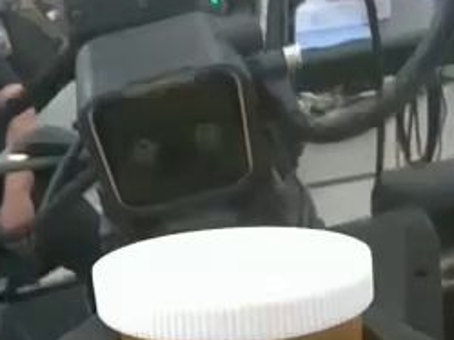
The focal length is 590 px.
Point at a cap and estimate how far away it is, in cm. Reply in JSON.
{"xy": [235, 284], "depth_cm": 8.1}
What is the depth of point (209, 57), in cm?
16.3
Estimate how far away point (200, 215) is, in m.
0.181
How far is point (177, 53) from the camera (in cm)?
17.0
